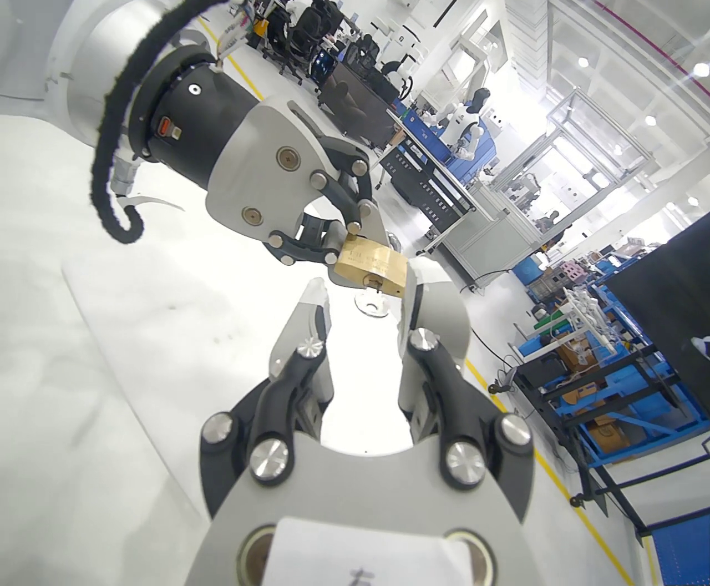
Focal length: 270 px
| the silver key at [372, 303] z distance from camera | 22.0 in |
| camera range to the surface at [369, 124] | 151.1 in |
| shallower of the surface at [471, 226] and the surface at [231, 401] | The surface at [231, 401] |
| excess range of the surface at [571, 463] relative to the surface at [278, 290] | 63.8 in |
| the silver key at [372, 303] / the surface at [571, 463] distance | 102.9 in |
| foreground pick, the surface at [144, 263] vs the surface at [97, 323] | The surface at [97, 323] |
